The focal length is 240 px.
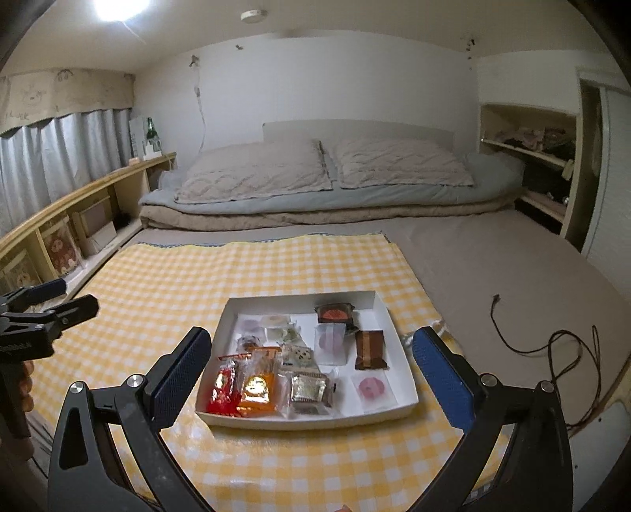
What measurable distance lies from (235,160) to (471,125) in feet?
4.889

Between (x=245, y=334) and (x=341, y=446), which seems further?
(x=245, y=334)

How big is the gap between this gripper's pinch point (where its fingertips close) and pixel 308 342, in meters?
0.322

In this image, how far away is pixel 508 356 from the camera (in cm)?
33.8

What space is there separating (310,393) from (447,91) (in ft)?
5.538

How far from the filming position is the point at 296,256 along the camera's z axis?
0.689 m

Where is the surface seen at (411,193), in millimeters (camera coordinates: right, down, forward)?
(416, -270, 924)

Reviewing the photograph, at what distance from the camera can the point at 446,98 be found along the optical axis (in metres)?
1.095

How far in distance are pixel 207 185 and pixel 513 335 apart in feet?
3.869

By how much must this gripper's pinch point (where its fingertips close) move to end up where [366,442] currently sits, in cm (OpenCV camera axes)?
(7.4, 21.1, 12.2)

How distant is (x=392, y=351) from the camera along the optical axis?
378 mm

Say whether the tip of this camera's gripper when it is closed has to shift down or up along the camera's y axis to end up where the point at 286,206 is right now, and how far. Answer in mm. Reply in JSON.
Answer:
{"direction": "up", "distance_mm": 239}

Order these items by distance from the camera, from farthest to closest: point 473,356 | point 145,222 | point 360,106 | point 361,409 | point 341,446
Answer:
point 360,106 → point 145,222 → point 473,356 → point 361,409 → point 341,446

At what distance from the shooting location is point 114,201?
92.3 centimetres

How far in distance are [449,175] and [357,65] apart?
31.18 inches

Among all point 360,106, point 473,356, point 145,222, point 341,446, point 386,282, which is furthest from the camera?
point 360,106

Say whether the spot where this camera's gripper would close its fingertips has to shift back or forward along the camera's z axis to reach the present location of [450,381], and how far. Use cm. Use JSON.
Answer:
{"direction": "back", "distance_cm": 5.9}

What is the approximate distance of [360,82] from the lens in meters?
1.070

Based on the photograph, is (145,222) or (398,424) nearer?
(398,424)

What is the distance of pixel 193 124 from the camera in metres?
1.125

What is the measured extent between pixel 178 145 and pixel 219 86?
0.421m

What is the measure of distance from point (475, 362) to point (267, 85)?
144.6 centimetres

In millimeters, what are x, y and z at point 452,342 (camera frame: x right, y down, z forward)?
(266, 157, 382)

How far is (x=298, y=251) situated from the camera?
2.336 ft

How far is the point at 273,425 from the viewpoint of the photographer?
260 millimetres

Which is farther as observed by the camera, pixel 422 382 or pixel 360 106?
pixel 360 106

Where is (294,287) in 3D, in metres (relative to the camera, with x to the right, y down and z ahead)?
(-0.040, 0.068, 0.576)
